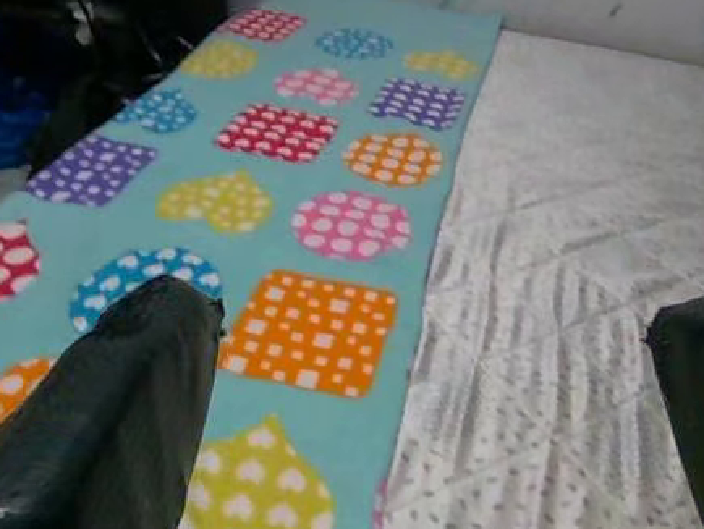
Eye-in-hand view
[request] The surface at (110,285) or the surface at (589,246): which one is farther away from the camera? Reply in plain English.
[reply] Between the surface at (110,285) and the surface at (589,246), the more distant from the lens is the surface at (589,246).
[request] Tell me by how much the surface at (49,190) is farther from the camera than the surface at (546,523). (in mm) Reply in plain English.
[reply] The surface at (49,190) sits deeper in the scene than the surface at (546,523), by 275 millimetres.
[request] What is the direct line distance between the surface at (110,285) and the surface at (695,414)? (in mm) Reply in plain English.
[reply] The distance separating the surface at (110,285) and the surface at (695,414) is roughly 592 millimetres.
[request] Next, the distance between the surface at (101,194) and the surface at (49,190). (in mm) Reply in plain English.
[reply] As the crow flies, the surface at (101,194) to the surface at (49,190) is 55 millimetres.
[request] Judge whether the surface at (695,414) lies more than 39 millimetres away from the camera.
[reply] yes
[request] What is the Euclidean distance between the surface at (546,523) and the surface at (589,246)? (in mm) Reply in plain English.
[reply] The estimated distance from the surface at (589,246) to the surface at (546,523) is 357 millimetres.
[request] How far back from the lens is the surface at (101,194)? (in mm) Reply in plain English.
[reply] Relative to the camera, the surface at (101,194) sits at a depth of 727 millimetres.
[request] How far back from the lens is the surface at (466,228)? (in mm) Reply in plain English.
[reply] Looking through the camera, the surface at (466,228) is about 730 millimetres away.
